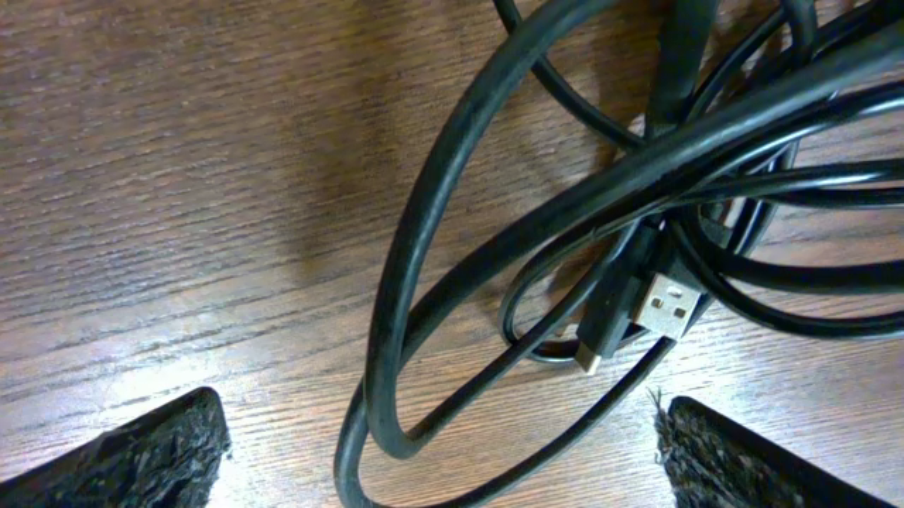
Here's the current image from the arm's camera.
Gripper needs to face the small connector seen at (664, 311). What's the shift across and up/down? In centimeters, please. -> The horizontal and vertical correction to target the small connector seen at (664, 311) is 5.2cm right and 1.1cm up.
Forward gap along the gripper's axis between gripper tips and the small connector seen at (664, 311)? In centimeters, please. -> Looking down the gripper's axis, the fingertips are behind the small connector seen at (664, 311) by 2.3cm.
